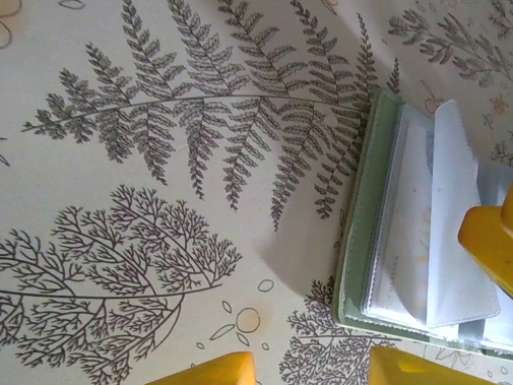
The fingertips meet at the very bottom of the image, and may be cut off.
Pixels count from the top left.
How far is the card holder near (x=368, y=234) from the end of the gripper fingers, in inches? No need to be exact. Format: JSON
Answer:
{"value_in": 3}
